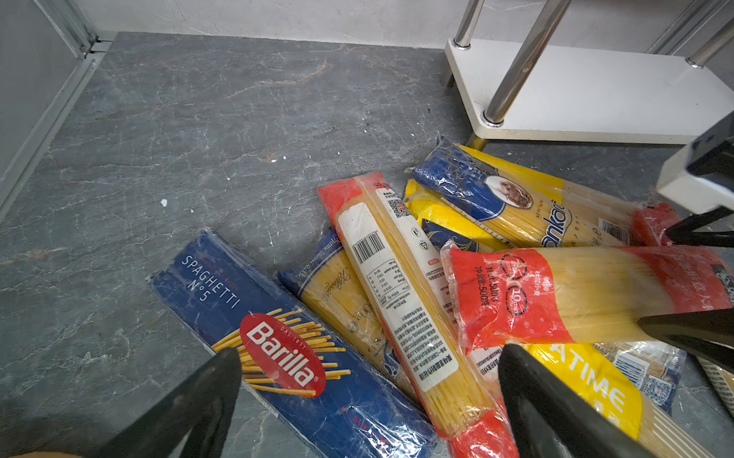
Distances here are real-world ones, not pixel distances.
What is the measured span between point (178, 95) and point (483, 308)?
0.471 m

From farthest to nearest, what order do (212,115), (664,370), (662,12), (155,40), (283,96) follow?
(662,12)
(155,40)
(283,96)
(212,115)
(664,370)

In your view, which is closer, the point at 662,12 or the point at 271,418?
the point at 271,418

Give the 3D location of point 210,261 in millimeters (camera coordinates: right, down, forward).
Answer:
(-142, 26, 246)

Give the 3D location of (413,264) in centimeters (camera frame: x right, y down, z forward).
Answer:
(4.3, 2.9, 24.3)

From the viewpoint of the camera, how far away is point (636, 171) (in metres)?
0.413

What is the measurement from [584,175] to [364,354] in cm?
41.1

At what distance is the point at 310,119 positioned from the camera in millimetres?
388

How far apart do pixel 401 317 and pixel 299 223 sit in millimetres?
163

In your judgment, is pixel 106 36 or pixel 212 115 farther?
pixel 106 36

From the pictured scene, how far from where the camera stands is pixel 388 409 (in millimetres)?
204

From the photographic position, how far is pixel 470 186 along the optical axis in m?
0.291

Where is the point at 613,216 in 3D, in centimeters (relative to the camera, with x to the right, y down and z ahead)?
(31.0, -1.6, 32.7)

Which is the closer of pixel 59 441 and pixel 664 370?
pixel 59 441

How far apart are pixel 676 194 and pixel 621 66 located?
437 millimetres

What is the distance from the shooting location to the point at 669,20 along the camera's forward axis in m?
0.550

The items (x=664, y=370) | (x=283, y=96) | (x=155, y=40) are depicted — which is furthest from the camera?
(x=155, y=40)

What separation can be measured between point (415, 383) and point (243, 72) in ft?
1.536

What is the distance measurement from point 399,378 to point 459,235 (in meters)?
0.146

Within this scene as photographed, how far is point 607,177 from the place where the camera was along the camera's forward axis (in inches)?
15.74

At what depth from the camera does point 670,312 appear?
22.4 centimetres

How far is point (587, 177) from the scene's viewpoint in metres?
0.395

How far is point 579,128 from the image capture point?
1.124 ft
